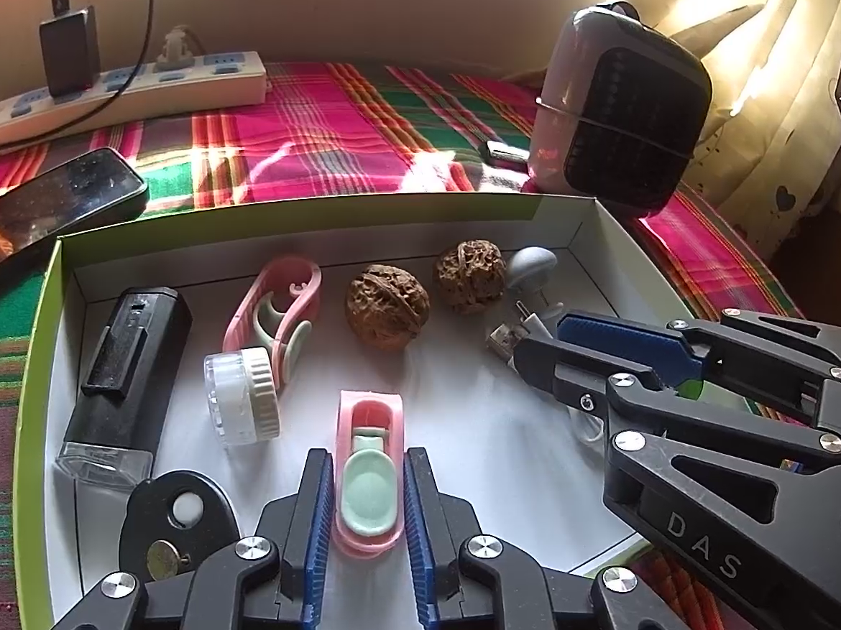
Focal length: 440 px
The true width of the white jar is 19 millimetres.
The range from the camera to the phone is 162 millimetres.
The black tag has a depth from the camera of 93 millimetres.
